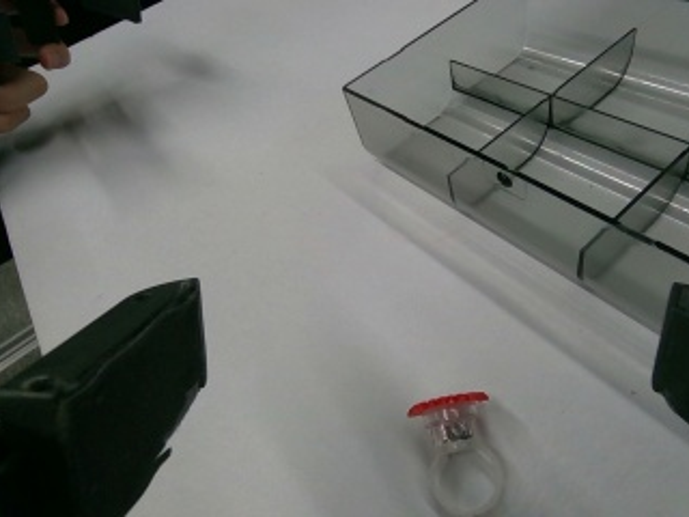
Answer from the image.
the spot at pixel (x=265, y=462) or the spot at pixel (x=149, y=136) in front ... The spot at pixel (x=265, y=462).
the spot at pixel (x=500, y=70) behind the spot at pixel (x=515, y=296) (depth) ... 0.09 meters.
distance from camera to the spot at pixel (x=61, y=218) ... 0.29 meters.
